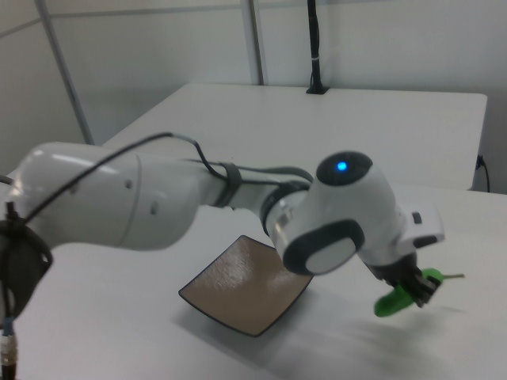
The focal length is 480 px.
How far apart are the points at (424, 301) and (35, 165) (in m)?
0.604
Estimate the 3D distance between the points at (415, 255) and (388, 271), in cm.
5.3
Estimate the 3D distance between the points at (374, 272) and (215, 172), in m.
0.298
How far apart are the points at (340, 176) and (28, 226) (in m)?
0.353
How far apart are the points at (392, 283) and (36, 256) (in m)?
0.565
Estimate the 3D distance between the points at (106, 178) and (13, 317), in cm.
15.5
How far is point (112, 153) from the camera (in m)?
0.508
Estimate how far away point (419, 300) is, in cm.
79.7
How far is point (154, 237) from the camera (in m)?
0.515
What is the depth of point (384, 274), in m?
0.723
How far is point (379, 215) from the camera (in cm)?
62.0
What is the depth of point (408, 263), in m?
0.713
